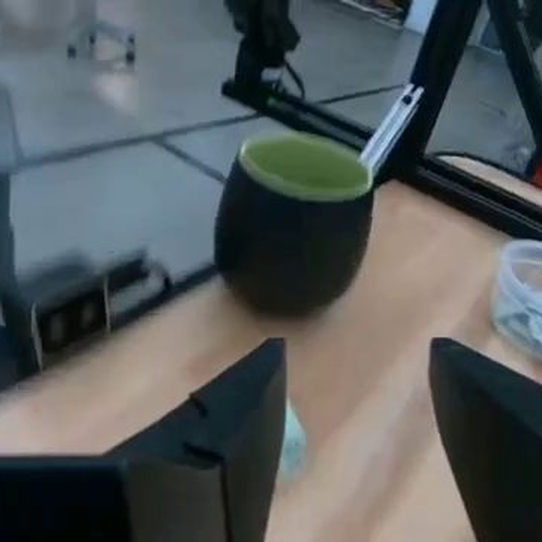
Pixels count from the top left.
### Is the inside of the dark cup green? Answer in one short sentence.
Yes, the inside of the dark cup is green.

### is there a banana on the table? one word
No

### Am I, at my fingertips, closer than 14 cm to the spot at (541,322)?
Nope

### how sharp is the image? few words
Blurry, looks like motion blur

